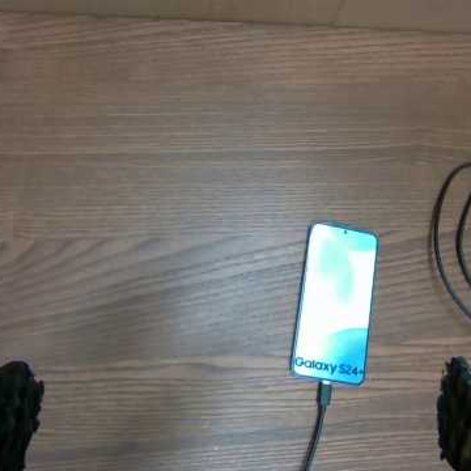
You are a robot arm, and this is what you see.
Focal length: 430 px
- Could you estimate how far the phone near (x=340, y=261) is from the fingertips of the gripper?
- Around 365 millimeters to the phone near (x=340, y=261).
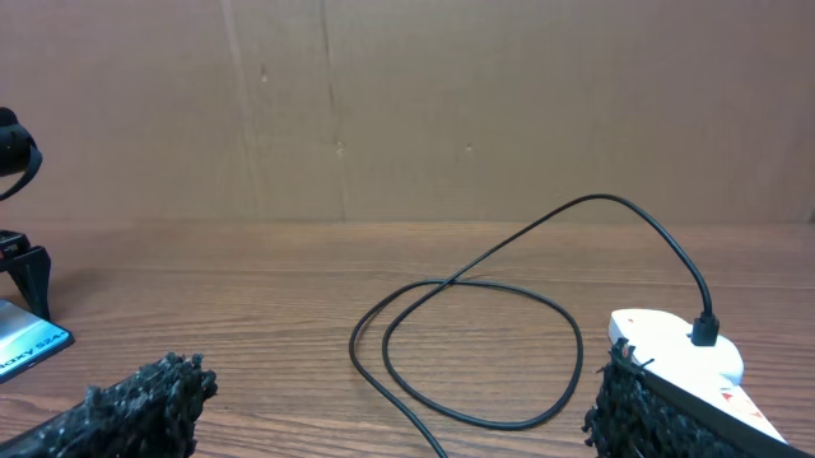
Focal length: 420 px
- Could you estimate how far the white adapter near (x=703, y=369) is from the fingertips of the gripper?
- Around 271 millimeters to the white adapter near (x=703, y=369).
